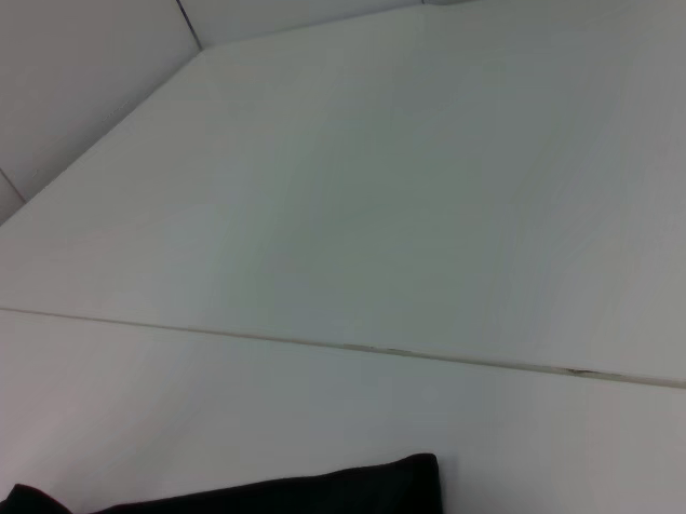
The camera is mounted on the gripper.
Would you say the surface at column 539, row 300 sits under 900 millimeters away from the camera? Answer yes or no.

yes

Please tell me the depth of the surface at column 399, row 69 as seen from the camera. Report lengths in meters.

0.750 meters or so.

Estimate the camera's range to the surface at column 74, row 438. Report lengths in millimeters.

Depth: 451 millimeters.

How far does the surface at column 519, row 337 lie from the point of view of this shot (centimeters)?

Close to 38.4 centimeters.

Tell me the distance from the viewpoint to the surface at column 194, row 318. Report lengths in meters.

0.512 meters, roughly.

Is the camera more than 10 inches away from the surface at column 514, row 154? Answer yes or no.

yes

